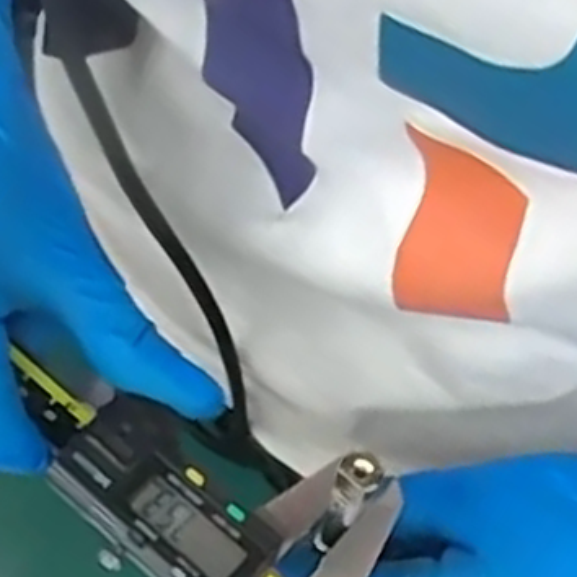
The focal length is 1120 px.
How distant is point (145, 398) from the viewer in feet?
0.923

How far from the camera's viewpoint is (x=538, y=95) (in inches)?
8.56

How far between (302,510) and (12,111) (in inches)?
4.85

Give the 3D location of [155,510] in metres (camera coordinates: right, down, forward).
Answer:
(-0.033, 0.056, 0.275)

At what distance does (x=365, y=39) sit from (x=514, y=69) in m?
0.036

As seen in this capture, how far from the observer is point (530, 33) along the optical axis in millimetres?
209

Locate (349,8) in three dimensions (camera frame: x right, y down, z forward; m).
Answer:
(0.012, -0.055, 0.232)

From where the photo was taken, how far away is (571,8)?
0.665ft

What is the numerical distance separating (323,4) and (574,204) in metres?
0.065

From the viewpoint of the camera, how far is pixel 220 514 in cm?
27.3

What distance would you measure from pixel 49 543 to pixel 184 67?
33.3 centimetres

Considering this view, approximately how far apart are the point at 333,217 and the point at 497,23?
95 mm

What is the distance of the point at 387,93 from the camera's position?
9.94 inches

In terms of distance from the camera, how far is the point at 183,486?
0.904 feet

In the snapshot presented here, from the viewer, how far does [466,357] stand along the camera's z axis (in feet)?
1.083

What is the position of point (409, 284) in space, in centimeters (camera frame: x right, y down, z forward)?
(3.0, -0.1, 28.4)

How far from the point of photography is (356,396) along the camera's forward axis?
0.363 metres
